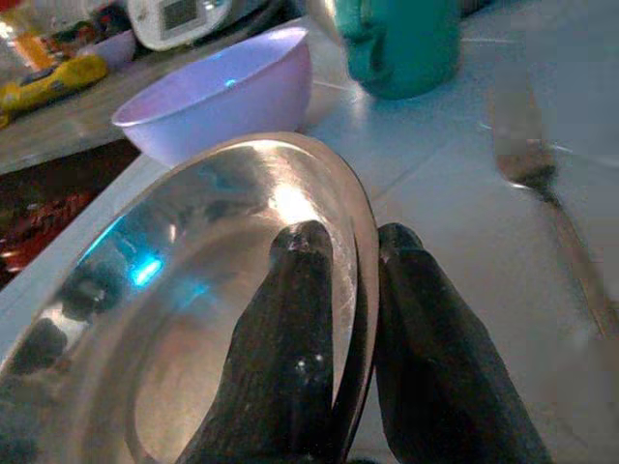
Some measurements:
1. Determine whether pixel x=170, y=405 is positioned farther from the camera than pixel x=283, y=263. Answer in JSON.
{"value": true}
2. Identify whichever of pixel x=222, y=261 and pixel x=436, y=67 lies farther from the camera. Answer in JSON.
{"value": "pixel x=436, y=67"}
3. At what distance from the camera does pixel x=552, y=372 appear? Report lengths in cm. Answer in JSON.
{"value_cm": 10.0}
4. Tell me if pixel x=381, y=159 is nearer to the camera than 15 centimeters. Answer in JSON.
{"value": false}
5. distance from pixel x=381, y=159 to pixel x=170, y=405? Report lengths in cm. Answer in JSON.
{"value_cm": 15.0}
